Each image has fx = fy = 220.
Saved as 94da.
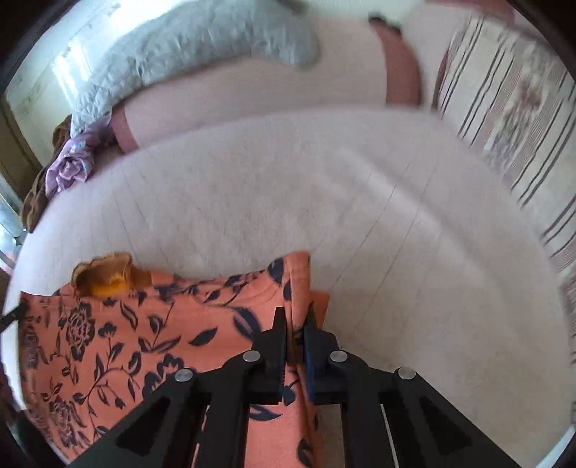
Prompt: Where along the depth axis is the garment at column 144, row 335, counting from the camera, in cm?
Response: 14.4

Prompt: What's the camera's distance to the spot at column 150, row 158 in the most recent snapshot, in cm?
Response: 31.8

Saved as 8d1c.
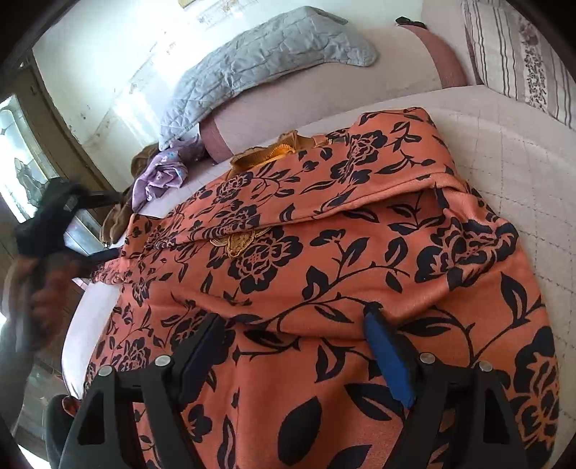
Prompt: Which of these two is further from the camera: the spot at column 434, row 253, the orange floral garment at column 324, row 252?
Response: orange floral garment at column 324, row 252

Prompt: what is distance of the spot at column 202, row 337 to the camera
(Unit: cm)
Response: 8.8

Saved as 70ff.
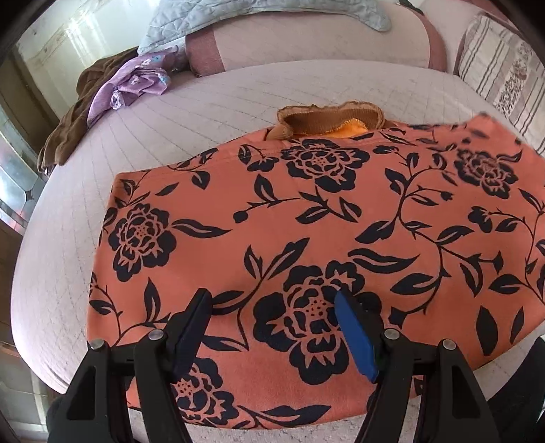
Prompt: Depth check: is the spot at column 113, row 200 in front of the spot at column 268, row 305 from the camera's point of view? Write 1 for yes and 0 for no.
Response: 0

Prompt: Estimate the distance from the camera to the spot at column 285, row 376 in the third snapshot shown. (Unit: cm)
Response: 9.6

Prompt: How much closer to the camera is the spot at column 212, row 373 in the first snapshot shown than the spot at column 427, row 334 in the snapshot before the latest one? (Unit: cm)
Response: 2.1

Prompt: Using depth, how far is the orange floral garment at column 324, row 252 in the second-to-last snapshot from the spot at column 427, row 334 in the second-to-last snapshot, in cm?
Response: 9.3

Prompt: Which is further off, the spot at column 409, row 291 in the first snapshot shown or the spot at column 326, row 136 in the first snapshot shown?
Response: spot at column 326, row 136 in the first snapshot shown

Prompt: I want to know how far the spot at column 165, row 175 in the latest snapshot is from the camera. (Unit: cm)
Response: 20.2

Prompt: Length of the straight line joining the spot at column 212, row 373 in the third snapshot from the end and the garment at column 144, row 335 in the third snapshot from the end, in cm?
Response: 12.1

